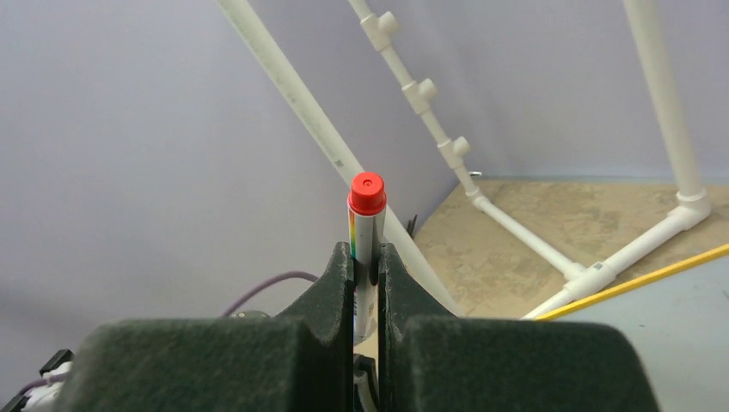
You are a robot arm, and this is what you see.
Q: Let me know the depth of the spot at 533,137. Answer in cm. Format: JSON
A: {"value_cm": 80.5}
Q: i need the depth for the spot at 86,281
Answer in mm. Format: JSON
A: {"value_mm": 630}
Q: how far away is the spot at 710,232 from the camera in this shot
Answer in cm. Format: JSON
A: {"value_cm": 51.8}
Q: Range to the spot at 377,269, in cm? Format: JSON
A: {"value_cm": 12.1}
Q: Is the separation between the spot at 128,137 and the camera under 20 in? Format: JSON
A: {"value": false}
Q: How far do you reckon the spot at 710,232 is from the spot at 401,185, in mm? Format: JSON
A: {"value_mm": 598}
